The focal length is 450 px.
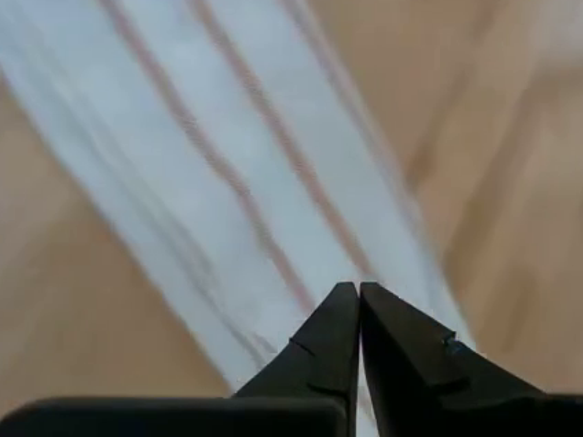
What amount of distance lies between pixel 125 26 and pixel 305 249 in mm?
114

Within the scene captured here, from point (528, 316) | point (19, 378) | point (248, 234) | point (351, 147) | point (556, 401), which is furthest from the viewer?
point (528, 316)

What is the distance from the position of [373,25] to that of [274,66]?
0.07 metres

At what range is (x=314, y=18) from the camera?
21.5 centimetres

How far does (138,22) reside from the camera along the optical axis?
17.4 cm

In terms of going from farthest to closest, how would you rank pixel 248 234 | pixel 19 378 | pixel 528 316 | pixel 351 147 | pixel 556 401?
1. pixel 528 316
2. pixel 351 147
3. pixel 248 234
4. pixel 19 378
5. pixel 556 401

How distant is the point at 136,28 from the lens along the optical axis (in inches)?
6.85

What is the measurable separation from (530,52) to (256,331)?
26.8 cm

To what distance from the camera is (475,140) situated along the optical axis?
264mm

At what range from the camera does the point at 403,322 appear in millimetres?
80

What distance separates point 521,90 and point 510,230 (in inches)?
3.81

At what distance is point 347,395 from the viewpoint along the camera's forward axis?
2.37 inches

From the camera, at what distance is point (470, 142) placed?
10.35 inches

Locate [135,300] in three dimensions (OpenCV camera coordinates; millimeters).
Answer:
(-57, 30, 165)

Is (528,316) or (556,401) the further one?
(528,316)

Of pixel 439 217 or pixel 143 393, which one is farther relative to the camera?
pixel 439 217

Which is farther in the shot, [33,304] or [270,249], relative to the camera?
[270,249]

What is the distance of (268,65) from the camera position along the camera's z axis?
0.20m

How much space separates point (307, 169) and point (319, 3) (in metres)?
0.08

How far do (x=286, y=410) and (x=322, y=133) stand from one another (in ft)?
0.61

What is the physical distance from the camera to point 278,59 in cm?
20.3

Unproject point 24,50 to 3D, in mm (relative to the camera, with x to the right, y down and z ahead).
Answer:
(-90, -57, 155)

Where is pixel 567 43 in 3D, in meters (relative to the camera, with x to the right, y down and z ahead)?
(0.207, -0.132, 0.325)
